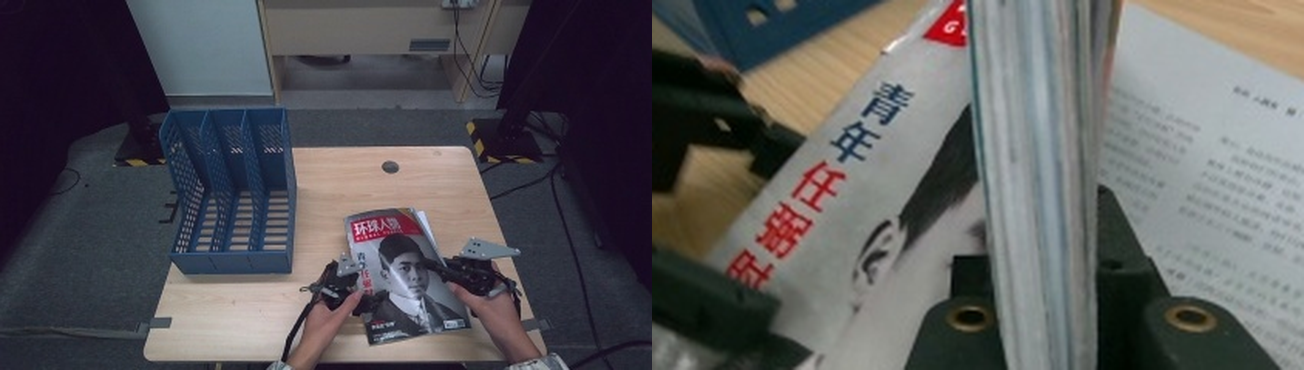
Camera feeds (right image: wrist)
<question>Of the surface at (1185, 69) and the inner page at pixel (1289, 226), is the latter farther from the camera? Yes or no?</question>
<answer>no</answer>
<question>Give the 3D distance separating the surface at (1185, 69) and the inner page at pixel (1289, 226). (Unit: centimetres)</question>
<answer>About 10.1 centimetres, straight-line.</answer>
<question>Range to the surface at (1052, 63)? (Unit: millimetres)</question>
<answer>Its depth is about 61 millimetres.</answer>
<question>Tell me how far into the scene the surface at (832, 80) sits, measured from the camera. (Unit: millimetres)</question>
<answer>I'd say 329 millimetres.</answer>
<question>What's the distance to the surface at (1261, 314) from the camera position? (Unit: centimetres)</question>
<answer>Somewhere near 18.6 centimetres.</answer>
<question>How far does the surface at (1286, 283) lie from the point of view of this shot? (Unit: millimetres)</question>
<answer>It's about 193 millimetres away.</answer>
